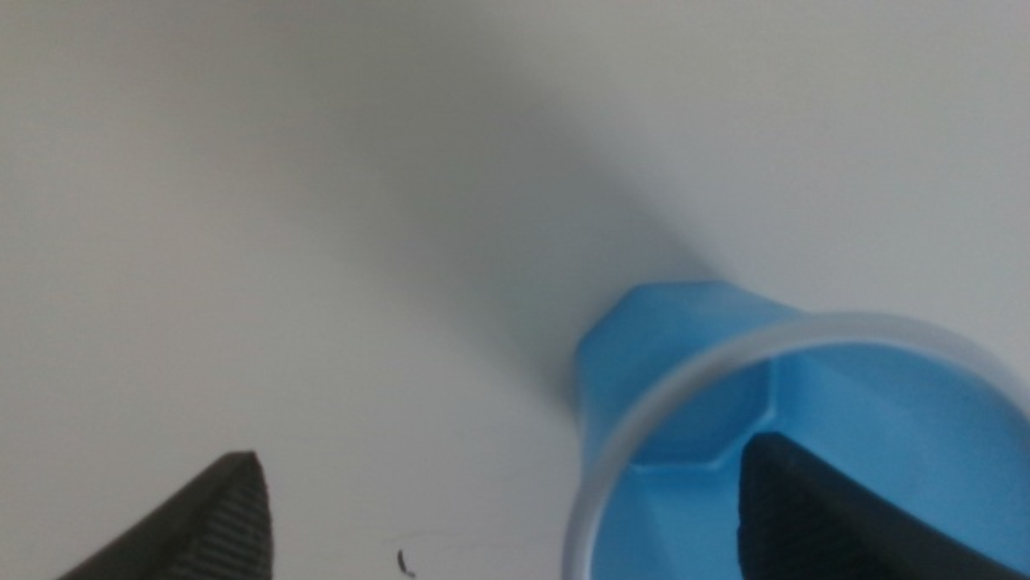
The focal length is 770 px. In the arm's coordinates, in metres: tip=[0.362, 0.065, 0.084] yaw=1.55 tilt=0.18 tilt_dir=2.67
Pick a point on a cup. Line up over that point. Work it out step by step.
Cup: pixel (689, 360)
Where the gripper would land: (480, 385)
Gap right in the image: about 0.048 m
Gap up in the image: about 0.005 m
Image right, in the arm's axes = (cos(yaw), sin(yaw)) = (cos(1.55), sin(1.55)) = (0.021, 1.000)
Image up, in the arm's axes = (-sin(yaw), cos(yaw)) = (-1.000, 0.021)
Move = gap right * image right + gap up * image up = 0.048 * (0.021, 1.000) + 0.005 * (-1.000, 0.021) = (-0.004, 0.048) m
Target = tip + move = (0.362, 0.065) + (-0.004, 0.048) = (0.358, 0.113) m
Length of the move = sqrt((-0.004)^2 + 0.048^2) = 0.048 m
Lined up before the move (within 0.02 m)? 0.048 >= 0.02, so no
